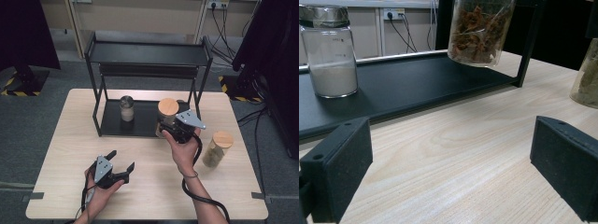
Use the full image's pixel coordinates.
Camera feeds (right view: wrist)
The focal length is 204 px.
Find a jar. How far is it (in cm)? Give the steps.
Pixel: (477, 28)
Endpoints: (450, 26), (505, 35)
Span in pixels = √((505 − 450)² + (35 − 26)²) = 56 px
True span ≈ 6.4 cm
Depth = focal length × true span / span in pixels = 204 × 6.4 / 56 = 23.3 cm
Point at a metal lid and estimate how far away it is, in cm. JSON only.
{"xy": [323, 16], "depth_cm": 21.7}
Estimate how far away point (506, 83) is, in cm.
34.3
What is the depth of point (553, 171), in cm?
8.4
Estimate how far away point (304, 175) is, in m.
0.06
